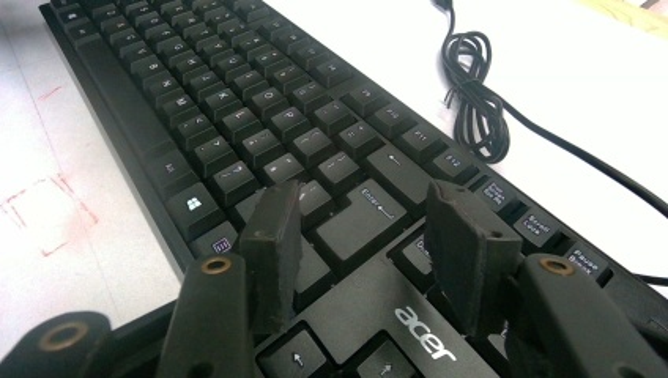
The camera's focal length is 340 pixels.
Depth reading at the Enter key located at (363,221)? 13.2 cm
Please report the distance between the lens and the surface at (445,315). 11.7 cm
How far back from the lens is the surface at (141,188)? 14.8 cm
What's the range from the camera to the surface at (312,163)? 15.1 cm
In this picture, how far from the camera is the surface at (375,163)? 14.9 cm
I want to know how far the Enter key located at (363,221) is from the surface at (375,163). 3.0 cm
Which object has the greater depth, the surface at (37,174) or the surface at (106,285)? the surface at (37,174)
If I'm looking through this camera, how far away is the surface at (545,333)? 5.6 cm
